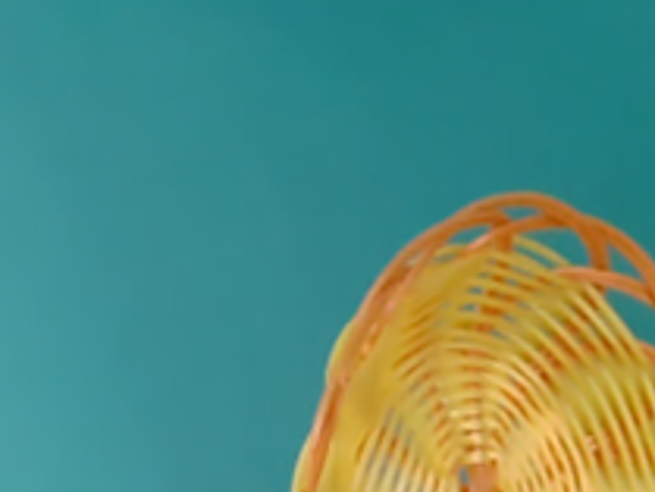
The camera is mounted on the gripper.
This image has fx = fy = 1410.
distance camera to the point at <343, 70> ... 0.497 metres
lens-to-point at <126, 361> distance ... 0.555 metres
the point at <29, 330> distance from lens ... 0.574 metres
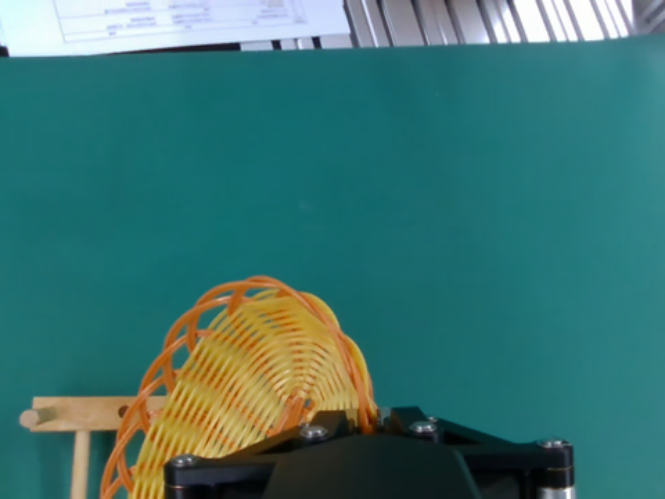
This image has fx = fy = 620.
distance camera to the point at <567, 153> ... 0.655 metres
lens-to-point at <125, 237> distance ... 0.501 metres
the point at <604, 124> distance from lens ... 0.682 metres
